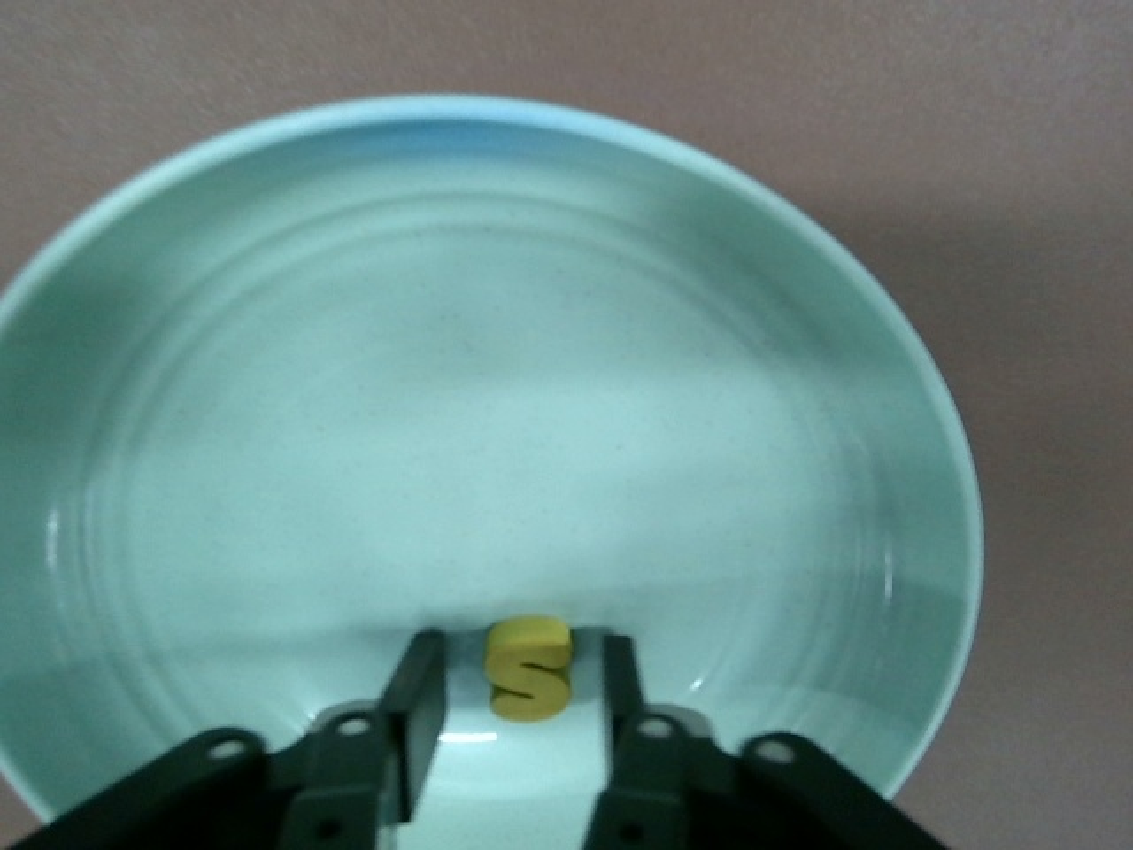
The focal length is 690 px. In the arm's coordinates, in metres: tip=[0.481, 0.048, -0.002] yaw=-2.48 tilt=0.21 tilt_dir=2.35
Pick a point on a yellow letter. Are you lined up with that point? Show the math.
Yellow letter: at (528, 650)
Where the gripper would land: (525, 677)
Error right in the image ~ 0.002 m
Error up in the image ~ 0.015 m
Image right, in the arm's axes = (cos(yaw), sin(yaw)) = (cos(-2.48), sin(-2.48)) = (-0.789, -0.614)
Image up, in the arm's axes = (-sin(yaw), cos(yaw)) = (0.614, -0.789)
Move = error right * image right + error up * image up = 0.002 * (-0.789, -0.614) + 0.015 * (0.614, -0.789) = (0.008, -0.013) m
Goal = tip + move = (0.481, 0.048) + (0.008, -0.013) = (0.489, 0.035) m
Distance to move = sqrt(0.008**2 + (-0.013)**2) = 0.015 m
Lined up (within 0.02 m)? 0.015 < 0.02, so yes
